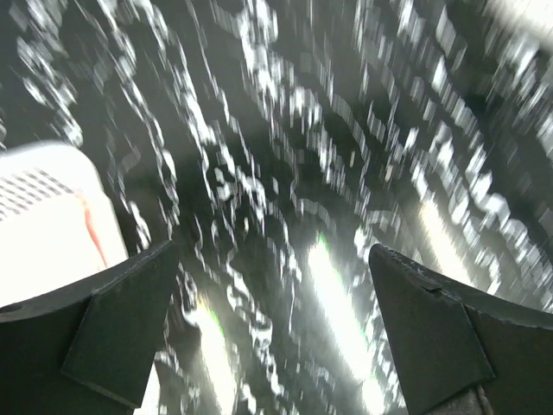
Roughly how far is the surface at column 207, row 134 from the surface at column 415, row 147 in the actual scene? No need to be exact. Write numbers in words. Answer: Ten inches
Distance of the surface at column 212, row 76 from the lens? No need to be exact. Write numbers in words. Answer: Seventeen inches
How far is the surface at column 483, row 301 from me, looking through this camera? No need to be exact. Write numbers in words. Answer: Three inches
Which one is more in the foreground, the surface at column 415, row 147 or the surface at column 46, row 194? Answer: The surface at column 46, row 194
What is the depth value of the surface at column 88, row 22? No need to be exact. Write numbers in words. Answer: Seventeen inches
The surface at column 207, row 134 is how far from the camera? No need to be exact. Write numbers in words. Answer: Seventeen inches
